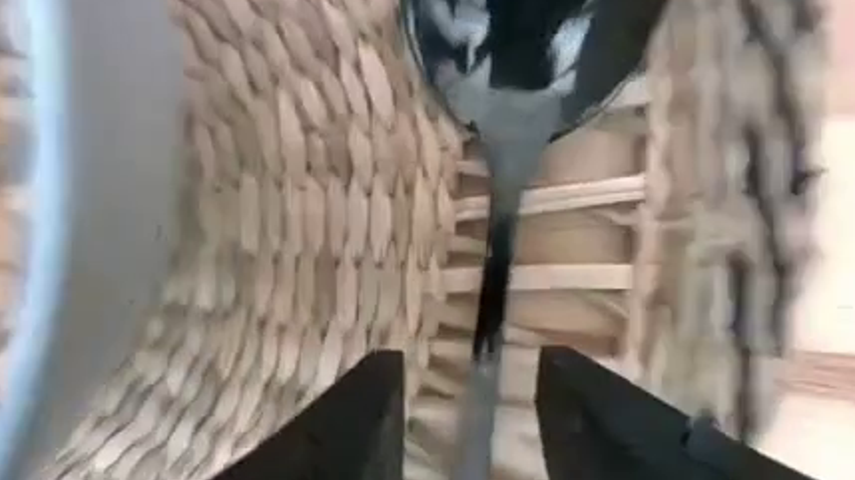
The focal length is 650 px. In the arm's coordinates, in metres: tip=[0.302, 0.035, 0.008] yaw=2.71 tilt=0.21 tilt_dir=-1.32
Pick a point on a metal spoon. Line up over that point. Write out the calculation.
Metal spoon: at (515, 10)
Going straight down, the gripper lands at: (482, 337)
Gap right in the image ≈ 0.004 m
Gap up in the image ≈ 0.059 m
Image right, in the arm's axes = (cos(yaw), sin(yaw)) = (cos(2.71), sin(2.71)) = (-0.908, 0.418)
Image up, in the arm's axes = (-sin(yaw), cos(yaw)) = (-0.418, -0.908)
Move = gap right × image right + gap up × image up = 0.004 × (-0.908, 0.418) + 0.059 × (-0.418, -0.908) = (-0.028, -0.052) m
Goal = tip + move = (0.302, 0.035) + (-0.028, -0.052) = (0.274, -0.017) m
Length of the move = √((-0.028)² + (-0.052)²) = 0.059 m
Lined up already (within 0.02 m)? 0.059 ≥ 0.02, so no
